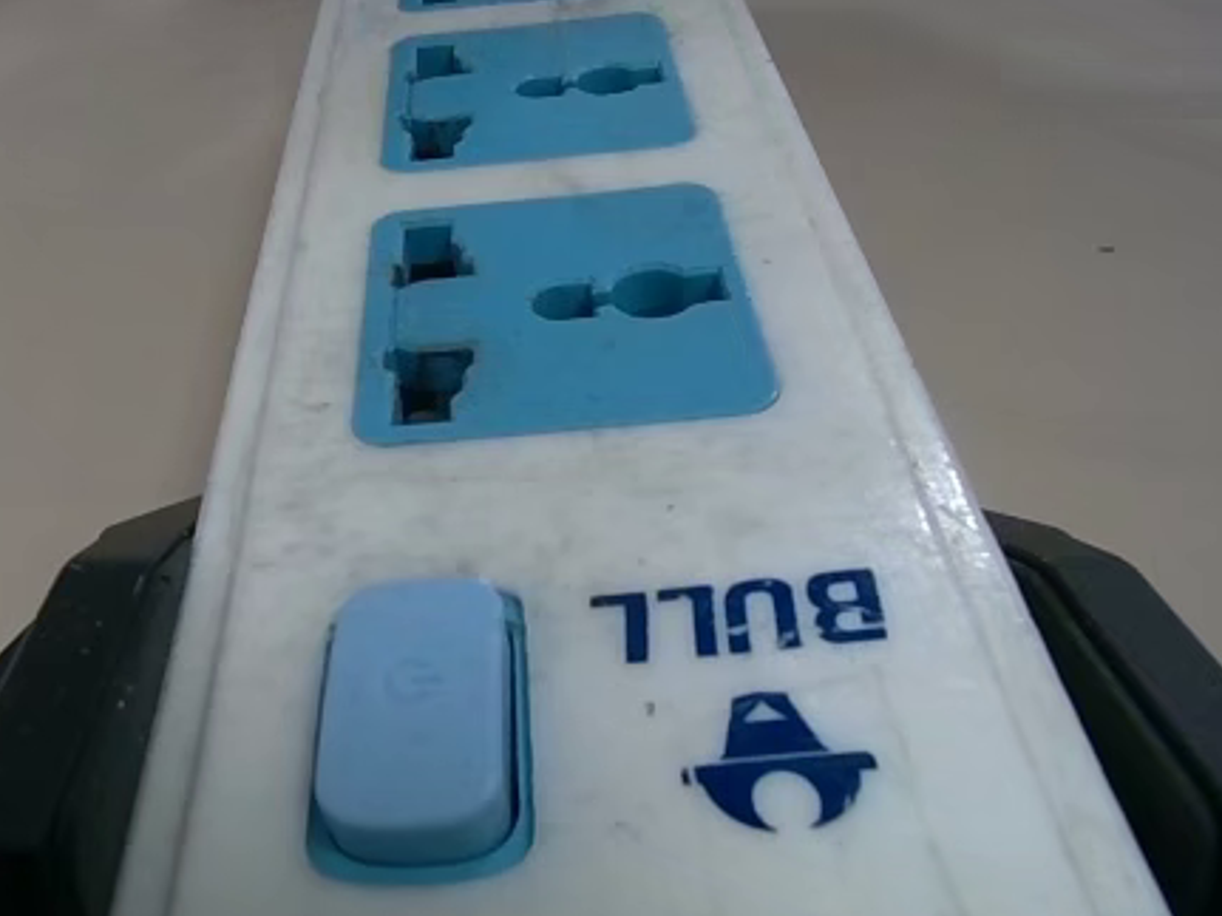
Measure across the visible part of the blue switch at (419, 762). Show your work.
True span: about 1.8 cm
Endpoints: (419, 579), (419, 880)
Span in the image = 880 - 579 = 301 px
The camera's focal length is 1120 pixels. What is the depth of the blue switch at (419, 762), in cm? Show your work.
Depth = focal length * true span / span in the image = 1120 * 1.8 / 301 = 6.7 cm
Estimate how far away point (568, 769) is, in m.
0.06
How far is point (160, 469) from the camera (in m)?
0.13
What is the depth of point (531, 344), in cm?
9.0
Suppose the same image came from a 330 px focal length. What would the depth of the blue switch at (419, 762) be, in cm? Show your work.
Depth = focal length * true span / span in the image = 330 * 1.8 / 301 = 2.0 cm
